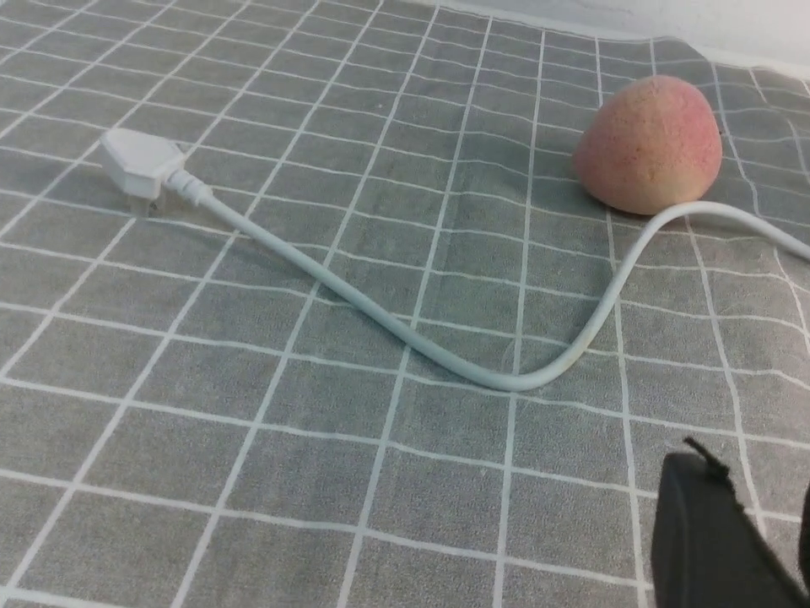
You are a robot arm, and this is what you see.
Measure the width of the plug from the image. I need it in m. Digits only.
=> 0.031
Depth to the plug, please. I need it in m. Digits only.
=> 0.340
